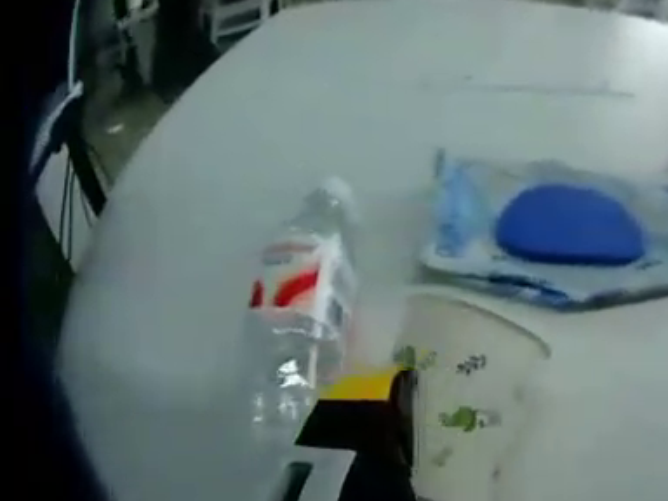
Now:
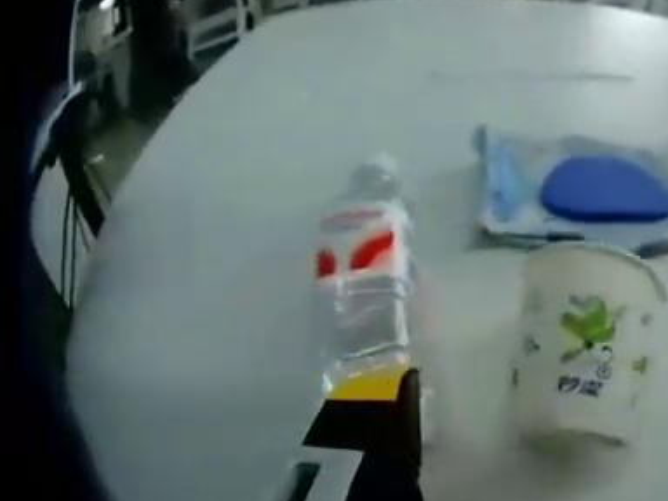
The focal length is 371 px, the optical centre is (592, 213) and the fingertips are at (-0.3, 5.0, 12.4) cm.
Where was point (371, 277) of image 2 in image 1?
[292, 316]
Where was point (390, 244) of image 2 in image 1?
[314, 283]
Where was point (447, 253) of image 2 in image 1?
[392, 284]
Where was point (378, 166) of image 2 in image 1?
[328, 191]
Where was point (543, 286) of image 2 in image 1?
[420, 344]
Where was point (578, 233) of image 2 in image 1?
[525, 277]
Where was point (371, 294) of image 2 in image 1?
[290, 332]
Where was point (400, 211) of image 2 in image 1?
[335, 245]
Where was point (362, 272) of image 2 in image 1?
[284, 310]
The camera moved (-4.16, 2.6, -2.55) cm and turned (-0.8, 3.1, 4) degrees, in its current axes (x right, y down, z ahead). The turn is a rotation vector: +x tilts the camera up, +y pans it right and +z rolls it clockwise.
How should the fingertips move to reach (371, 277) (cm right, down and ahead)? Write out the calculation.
Same point in image 1: (292, 316)
Lens distortion: too large to triangulate
Depth by eye ≈ 13.9 cm
Right of the camera ≈ -9.6 cm
Down from the camera ≈ 2.8 cm
Offset = (right, down, depth) - fingertips = (-9.6, 2.8, 13.9) - (-0.3, 5.0, 12.4) = (-9.3, -2.2, 1.5) cm
Would closing now pinch that exact spot? no
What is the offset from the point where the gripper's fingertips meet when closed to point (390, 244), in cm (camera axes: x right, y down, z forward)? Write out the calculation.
Same point in image 1: (314, 283)
Lens distortion: too large to triangulate
Depth by eye ≈ 15.5 cm
Right of the camera ≈ -9.5 cm
Down from the camera ≈ 1.4 cm
Offset = (right, down, depth) - fingertips = (-9.5, 1.4, 15.5) - (-0.3, 5.0, 12.4) = (-9.2, -3.6, 3.1) cm
Would closing now pinch that exact spot? no
